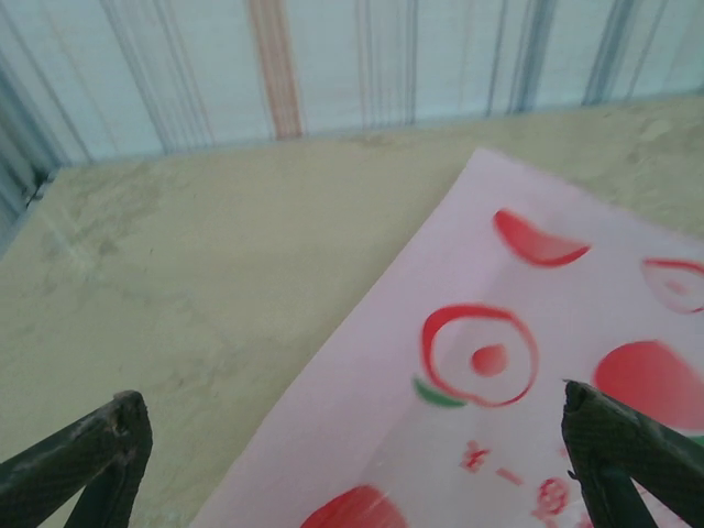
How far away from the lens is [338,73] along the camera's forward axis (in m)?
0.442

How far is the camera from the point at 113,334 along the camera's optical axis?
0.951 ft

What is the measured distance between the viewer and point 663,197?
1.119ft

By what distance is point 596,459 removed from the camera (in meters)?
0.080

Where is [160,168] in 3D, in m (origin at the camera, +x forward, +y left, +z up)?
(0.431, 0.190, 0.093)

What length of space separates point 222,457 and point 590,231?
10.62 inches

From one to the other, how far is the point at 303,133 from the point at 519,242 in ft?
0.950

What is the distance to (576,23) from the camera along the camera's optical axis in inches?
16.77

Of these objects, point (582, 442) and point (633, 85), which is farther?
point (633, 85)

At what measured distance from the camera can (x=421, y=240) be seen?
291 millimetres

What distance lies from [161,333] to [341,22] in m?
0.326

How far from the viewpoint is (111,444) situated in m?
0.078

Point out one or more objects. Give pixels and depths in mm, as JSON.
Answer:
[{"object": "bag", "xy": [517, 385], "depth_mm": 232}]

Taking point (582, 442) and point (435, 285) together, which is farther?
point (435, 285)

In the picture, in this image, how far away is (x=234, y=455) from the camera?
8.95 inches

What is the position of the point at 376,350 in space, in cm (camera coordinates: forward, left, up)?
(24.5, -1.7, -5.1)

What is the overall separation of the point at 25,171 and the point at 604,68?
0.638 m

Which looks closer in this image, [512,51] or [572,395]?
[572,395]
